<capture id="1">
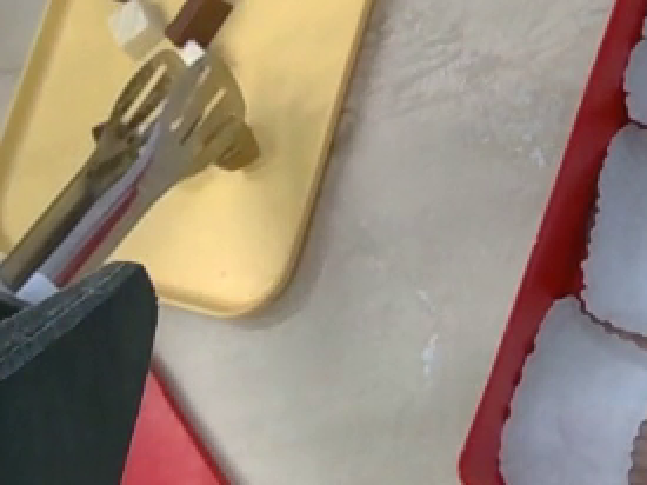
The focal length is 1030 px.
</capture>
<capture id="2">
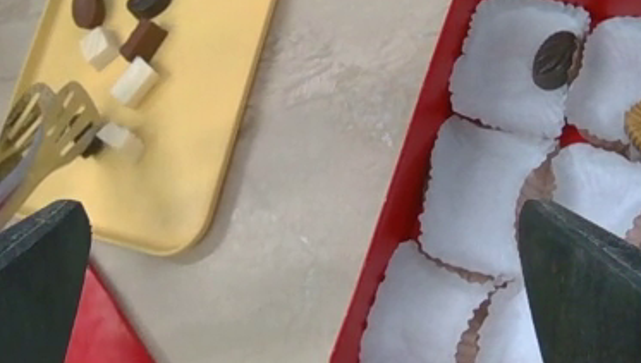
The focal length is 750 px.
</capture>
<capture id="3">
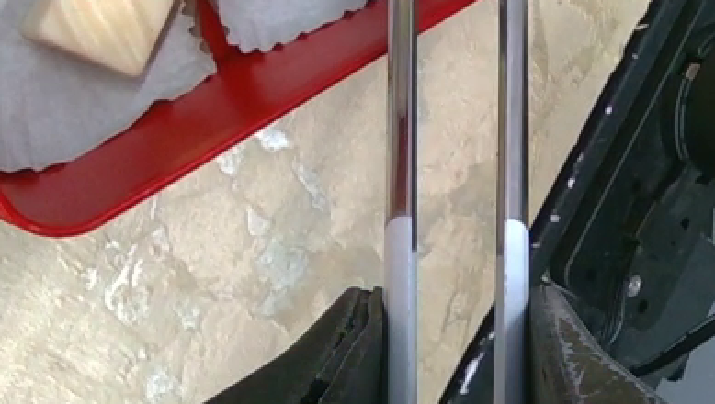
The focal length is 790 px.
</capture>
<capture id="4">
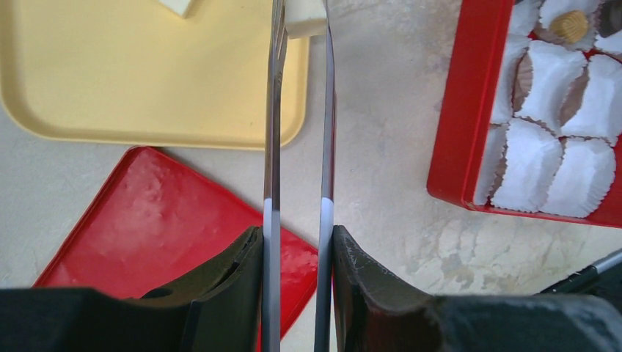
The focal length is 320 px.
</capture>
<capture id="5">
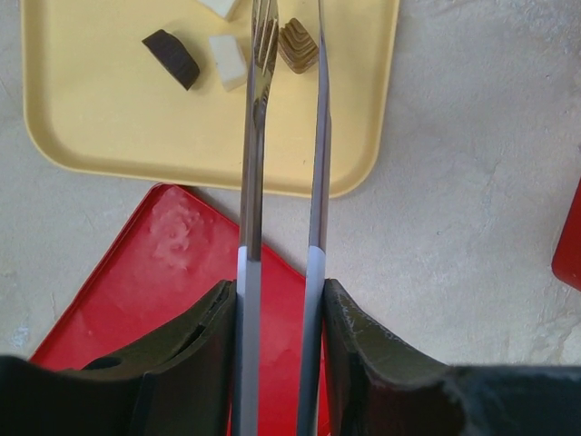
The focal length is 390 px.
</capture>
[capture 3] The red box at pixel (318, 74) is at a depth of seven inches.
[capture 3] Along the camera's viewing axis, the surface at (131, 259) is nine inches out.
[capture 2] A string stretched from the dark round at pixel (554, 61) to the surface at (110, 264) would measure thirteen inches.
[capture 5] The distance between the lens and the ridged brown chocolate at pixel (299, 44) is nine inches.
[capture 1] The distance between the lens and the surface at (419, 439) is eighteen inches.
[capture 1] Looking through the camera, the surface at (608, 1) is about eighteen inches away.
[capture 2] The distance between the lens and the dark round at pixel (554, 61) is seventeen inches.
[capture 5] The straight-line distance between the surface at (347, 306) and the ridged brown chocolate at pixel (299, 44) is six inches.
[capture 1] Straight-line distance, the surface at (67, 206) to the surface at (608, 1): ten inches.
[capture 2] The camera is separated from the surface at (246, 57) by twenty-one inches.
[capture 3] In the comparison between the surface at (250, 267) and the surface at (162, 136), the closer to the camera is the surface at (162, 136).
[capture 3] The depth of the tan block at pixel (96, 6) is seven inches.
